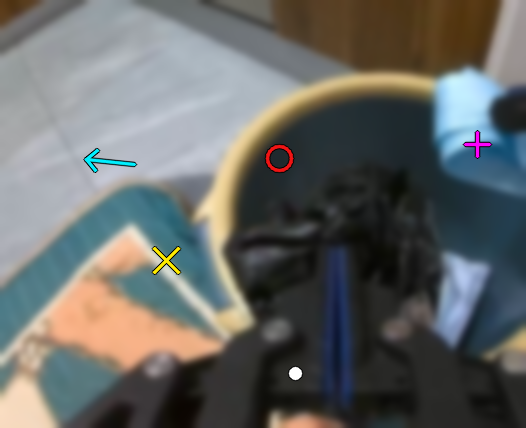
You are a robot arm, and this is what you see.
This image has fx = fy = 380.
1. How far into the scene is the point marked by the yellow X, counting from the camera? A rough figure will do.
Roughly 25 centimetres
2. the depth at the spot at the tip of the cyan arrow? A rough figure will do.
Roughly 68 centimetres
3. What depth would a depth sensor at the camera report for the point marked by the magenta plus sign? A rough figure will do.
Roughly 16 centimetres
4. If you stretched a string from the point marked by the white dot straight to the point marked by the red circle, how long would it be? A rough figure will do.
Roughly 24 centimetres
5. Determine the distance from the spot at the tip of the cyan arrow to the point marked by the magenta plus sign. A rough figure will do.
Roughly 70 centimetres
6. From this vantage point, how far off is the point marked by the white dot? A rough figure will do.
Roughly 8 centimetres
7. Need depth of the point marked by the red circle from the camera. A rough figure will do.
Roughly 30 centimetres
